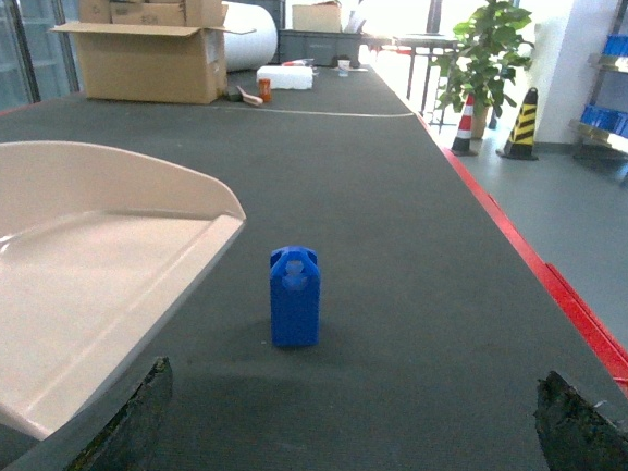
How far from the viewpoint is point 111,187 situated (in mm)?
353

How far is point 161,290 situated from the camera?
0.259 m

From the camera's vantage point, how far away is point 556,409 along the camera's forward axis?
0.297ft

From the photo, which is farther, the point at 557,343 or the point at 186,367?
the point at 557,343

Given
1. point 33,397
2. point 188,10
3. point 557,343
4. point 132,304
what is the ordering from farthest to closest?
point 188,10 > point 557,343 > point 132,304 > point 33,397

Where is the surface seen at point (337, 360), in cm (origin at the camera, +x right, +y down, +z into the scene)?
(2.2, 11.6, 40.0)

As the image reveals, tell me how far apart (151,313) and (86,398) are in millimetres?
62

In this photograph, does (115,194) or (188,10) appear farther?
(188,10)

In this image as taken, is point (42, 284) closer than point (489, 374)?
Yes

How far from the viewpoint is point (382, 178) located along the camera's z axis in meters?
0.896

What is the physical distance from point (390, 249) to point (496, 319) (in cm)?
18.5

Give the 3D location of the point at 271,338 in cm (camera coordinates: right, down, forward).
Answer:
(-4.2, 10.1, 42.1)

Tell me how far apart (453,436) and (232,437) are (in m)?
0.169

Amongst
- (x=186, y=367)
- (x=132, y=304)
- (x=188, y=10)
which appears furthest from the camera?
(x=188, y=10)

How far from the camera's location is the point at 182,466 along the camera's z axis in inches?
11.74

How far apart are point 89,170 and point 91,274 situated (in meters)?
0.098

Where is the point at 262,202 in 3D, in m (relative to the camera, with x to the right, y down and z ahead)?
(-0.089, -0.055, 0.751)

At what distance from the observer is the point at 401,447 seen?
1.049ft

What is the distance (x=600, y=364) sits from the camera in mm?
411

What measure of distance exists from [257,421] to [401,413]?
11.6cm

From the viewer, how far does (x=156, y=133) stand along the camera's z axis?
1168mm

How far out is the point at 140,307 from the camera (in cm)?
24.4

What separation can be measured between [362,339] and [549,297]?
0.252 metres
